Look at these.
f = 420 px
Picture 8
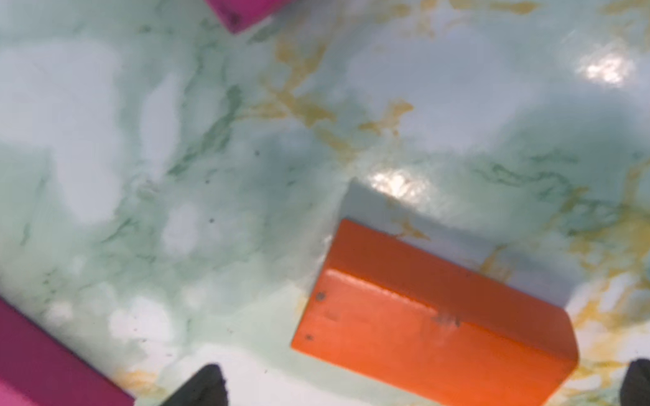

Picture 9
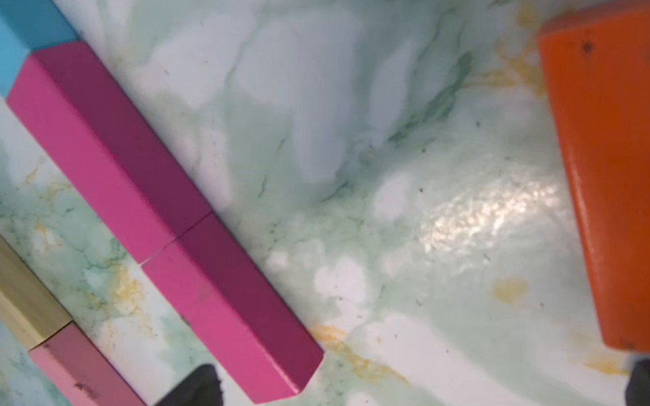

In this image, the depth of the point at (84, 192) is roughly 14.8cm.
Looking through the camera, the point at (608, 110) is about 5.6cm away.
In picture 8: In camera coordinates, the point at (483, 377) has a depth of 9.7cm.
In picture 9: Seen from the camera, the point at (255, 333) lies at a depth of 14.1cm.
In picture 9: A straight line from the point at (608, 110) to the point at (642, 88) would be 0.6cm long.
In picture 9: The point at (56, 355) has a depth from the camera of 24.5cm.
